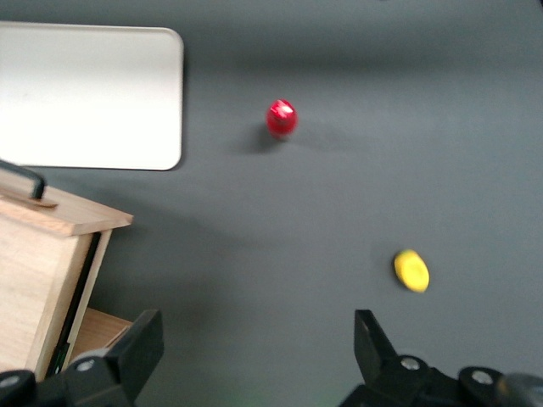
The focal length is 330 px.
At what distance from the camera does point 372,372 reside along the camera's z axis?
11.0 cm

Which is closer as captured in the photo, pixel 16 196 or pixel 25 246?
pixel 16 196

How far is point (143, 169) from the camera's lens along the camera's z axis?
647 mm

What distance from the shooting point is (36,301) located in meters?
0.41

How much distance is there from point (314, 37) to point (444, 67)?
262 mm

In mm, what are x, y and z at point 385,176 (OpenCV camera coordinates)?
(220, -54, 653)

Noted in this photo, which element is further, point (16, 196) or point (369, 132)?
point (369, 132)

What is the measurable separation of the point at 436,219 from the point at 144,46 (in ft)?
2.21

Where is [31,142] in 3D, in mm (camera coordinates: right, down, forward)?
(-482, -123, 640)

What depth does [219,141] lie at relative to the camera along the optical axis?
646 millimetres

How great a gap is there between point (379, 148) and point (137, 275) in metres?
0.55

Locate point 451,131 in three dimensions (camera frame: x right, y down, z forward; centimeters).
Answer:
(35.2, -14.4, 64.8)

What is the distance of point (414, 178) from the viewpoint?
2.146ft

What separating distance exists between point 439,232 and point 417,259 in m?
0.08

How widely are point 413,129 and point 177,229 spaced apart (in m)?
0.51

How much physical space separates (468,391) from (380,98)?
0.63 meters

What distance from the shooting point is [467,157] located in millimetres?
652

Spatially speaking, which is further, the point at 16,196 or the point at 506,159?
the point at 506,159

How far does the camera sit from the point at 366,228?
0.66 meters

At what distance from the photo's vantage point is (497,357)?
0.69m

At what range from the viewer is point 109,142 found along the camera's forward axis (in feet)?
2.11

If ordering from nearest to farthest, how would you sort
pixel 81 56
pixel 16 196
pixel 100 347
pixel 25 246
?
pixel 16 196, pixel 25 246, pixel 100 347, pixel 81 56

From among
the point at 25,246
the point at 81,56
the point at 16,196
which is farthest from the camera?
the point at 81,56
